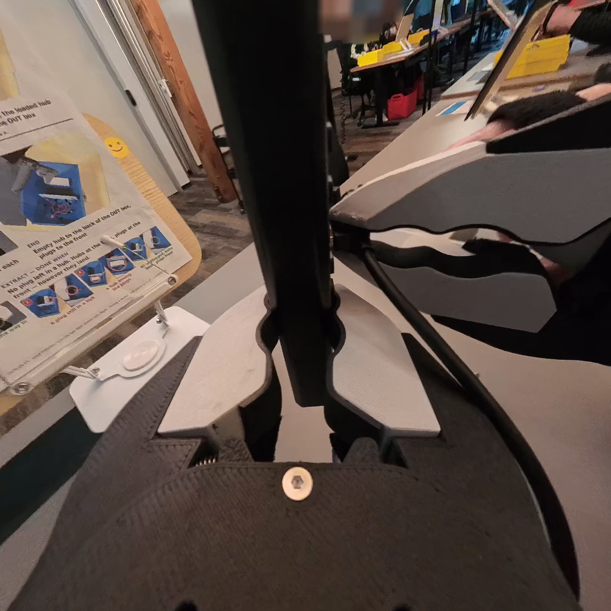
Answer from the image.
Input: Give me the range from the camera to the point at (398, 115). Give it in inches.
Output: 150.2 inches.
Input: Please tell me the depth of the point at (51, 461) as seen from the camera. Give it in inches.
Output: 14.1 inches.
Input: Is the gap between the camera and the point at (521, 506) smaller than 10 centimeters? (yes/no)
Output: Yes.
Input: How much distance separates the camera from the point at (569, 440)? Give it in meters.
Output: 0.256 meters.
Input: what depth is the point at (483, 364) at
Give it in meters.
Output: 0.327 meters.
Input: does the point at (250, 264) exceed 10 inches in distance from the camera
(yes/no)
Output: Yes.
